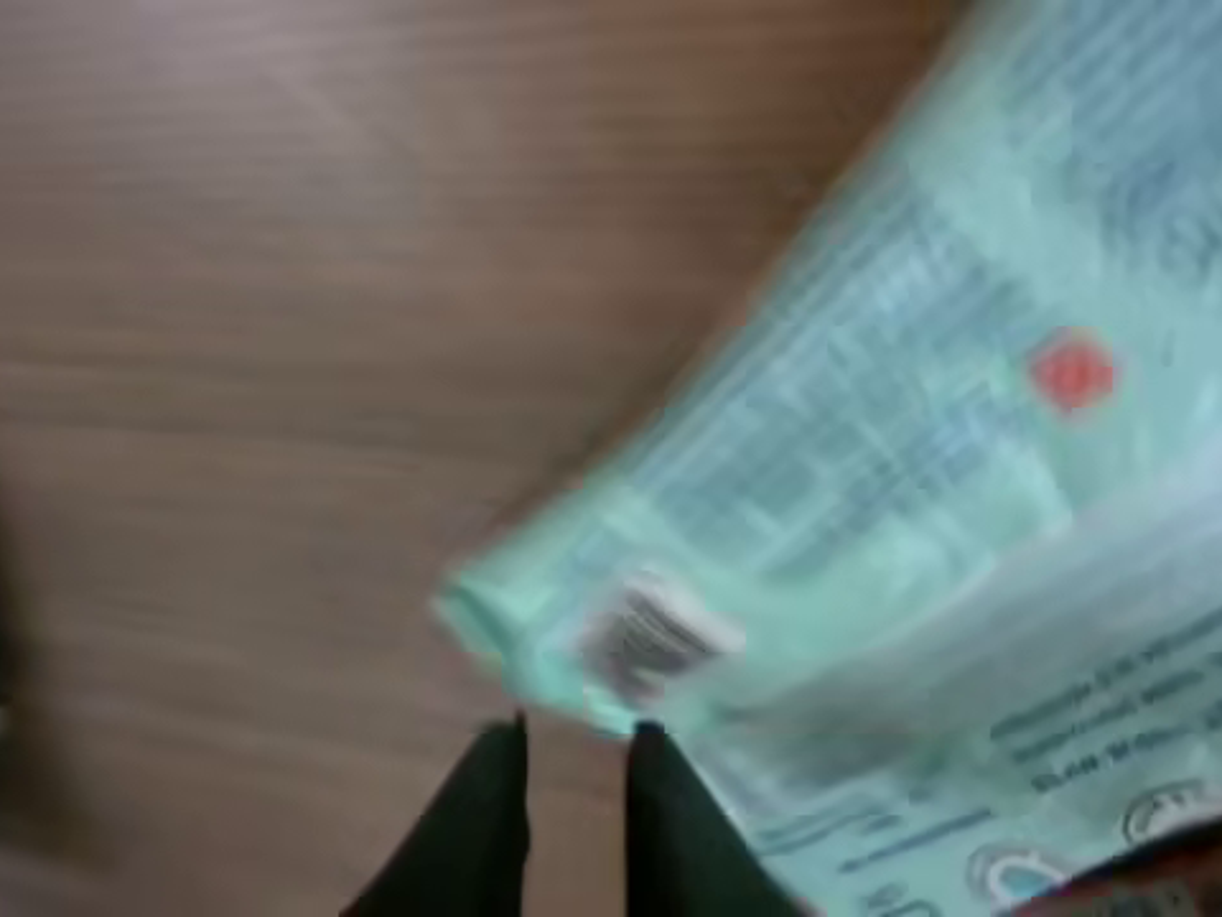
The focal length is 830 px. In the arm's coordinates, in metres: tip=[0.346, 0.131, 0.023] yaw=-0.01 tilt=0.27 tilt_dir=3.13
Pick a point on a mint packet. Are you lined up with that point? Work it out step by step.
Mint packet: pixel (971, 569)
Going straight down, the gripper lands at: (595, 702)
Error right in the image ≈ 0.038 m
Error up in the image ≈ 0.030 m
Image right, in the arm's axes = (cos(yaw), sin(yaw)) = (cos(-0.01), sin(-0.01)) = (1.000, -0.010)
Image up, in the arm's axes = (-sin(yaw), cos(yaw)) = (0.010, 1.000)
Move = error right × image right + error up × image up = 0.038 × (1.000, -0.010) + 0.030 × (0.010, 1.000) = (0.038, 0.030) m
Target = tip + move = (0.346, 0.131) + (0.038, 0.030) = (0.384, 0.161) m
Length of the move = √(0.038² + 0.030²) = 0.048 m
Lined up (within 0.02 m)? 0.048 ≥ 0.02, so no
